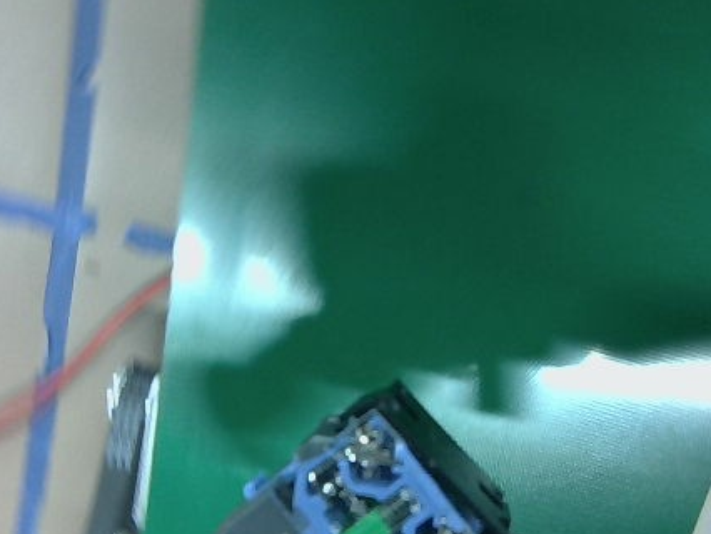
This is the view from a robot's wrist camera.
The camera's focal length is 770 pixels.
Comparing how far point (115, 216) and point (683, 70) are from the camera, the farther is point (115, 216).
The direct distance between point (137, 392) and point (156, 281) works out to 5cm.
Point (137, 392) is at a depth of 25cm.
